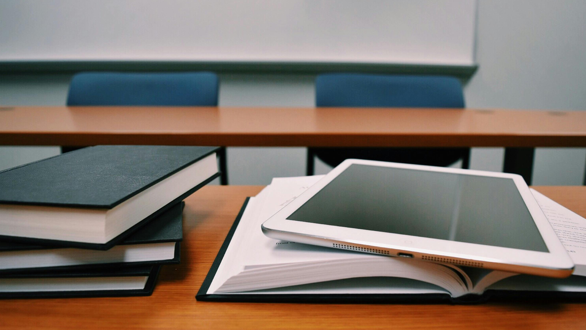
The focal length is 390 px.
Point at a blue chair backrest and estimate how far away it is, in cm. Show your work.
Location: (143, 89)
Edge pixels: (70, 89), (217, 89)
Apparent size = 217 - 70 = 147 px
True size ~ 39.0 cm
Distance from the camera = focal length * true size / apparent size = 390 * 39.0 / 147 = 103.5 cm
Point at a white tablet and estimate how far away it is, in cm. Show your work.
Location: (426, 218)
Edge pixels: (276, 213), (555, 234)
Apparent size = sqrt((555 - 276)**2 + (234 - 213)**2) = 280 px
True size ~ 17.5 cm
Distance from the camera = focal length * true size / apparent size = 390 * 17.5 / 280 = 24.4 cm
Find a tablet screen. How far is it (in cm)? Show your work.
Location: (426, 206)
Edge pixels: (313, 195), (531, 218)
Apparent size = sqrt((531 - 313)**2 + (218 - 195)**2) = 219 px
True size ~ 14.8 cm
Distance from the camera = focal length * true size / apparent size = 390 * 14.8 / 219 = 26.4 cm
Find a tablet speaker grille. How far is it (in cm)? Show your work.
Location: (452, 261)
Edge pixels: (421, 256), (483, 265)
Apparent size = sqrt((483 - 421)**2 + (265 - 256)**2) = 63 px
True size ~ 3.3 cm
Distance from the camera = focal length * true size / apparent size = 390 * 3.3 / 63 = 20.4 cm
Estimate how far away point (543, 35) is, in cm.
150.2
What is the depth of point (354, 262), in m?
0.221
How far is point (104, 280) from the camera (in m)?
0.239
